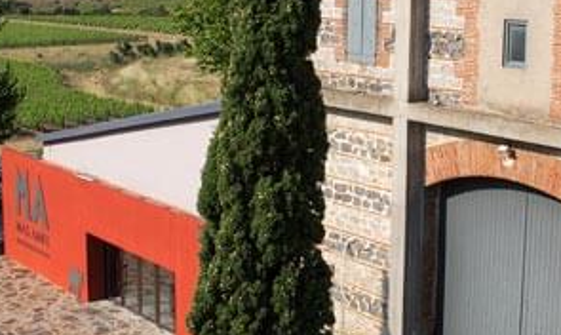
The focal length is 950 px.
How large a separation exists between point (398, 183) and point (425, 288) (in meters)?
1.65

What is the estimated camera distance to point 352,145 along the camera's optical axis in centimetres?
1441

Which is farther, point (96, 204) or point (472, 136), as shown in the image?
point (96, 204)

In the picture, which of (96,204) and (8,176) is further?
(8,176)

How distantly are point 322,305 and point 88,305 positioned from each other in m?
12.8

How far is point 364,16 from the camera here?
45.6 feet

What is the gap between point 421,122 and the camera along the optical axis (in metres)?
13.2

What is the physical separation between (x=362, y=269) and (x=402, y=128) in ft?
8.28

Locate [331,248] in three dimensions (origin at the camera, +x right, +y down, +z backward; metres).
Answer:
(0.82, 1.27, -15.16)

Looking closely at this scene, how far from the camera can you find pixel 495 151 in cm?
1245

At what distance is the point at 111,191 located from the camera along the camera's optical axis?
20382mm

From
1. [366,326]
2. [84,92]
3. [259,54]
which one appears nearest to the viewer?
[259,54]

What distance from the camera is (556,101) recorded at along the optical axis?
11.6 m

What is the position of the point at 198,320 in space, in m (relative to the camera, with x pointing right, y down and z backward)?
(-0.83, 1.55, -9.88)

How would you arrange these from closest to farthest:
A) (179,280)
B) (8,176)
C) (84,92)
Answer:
(179,280) → (8,176) → (84,92)

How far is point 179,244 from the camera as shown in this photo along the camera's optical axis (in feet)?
60.8

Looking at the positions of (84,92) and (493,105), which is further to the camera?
(84,92)

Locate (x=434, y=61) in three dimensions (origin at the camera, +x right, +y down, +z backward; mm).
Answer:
(2150, -1469, -13058)

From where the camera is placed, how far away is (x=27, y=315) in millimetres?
21097

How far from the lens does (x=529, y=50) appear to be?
11.8 metres

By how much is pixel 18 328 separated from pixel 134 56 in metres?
52.0

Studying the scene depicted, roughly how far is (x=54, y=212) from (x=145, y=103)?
3239cm

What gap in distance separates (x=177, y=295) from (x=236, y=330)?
30.1 feet
